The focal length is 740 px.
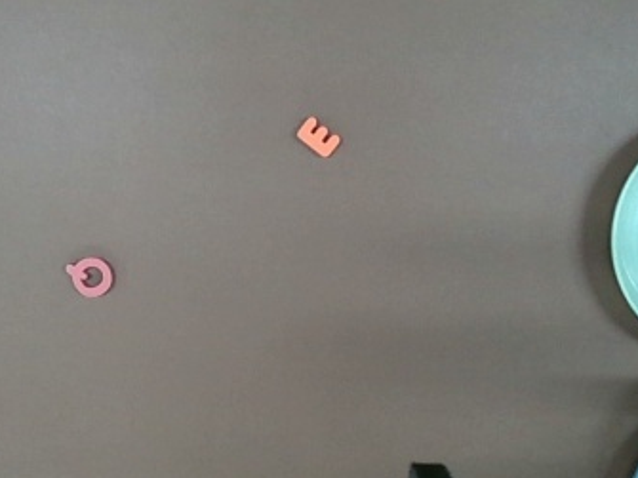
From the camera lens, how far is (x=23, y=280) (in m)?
0.590

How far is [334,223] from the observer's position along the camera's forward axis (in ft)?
2.004

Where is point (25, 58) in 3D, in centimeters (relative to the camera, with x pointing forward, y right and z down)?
(57.0, -23.7, -14.6)

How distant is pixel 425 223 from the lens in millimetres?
618

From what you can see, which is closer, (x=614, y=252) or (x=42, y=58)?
(x=42, y=58)

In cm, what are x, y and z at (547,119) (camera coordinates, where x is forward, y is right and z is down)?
(61.8, 18.3, -9.8)

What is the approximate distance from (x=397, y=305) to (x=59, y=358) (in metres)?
0.285

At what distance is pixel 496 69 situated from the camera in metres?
0.609

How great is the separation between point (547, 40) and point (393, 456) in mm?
365

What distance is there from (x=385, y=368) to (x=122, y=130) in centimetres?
29.3

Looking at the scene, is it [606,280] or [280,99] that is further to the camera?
[606,280]

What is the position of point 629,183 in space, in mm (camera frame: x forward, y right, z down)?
(604, 241, -44)

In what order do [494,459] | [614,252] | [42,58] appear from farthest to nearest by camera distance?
[494,459] > [614,252] > [42,58]

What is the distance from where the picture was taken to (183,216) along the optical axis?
1.961 ft

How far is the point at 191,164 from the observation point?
594mm

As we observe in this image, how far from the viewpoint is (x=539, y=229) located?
629 millimetres

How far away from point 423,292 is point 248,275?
0.146 meters

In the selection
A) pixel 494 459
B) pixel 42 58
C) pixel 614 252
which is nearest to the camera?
pixel 42 58

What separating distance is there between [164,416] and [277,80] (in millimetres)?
294

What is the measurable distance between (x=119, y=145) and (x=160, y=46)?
8.7 cm

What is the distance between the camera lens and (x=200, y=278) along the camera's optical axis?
1.985 ft

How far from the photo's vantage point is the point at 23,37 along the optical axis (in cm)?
56.7

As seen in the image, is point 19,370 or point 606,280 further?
point 606,280
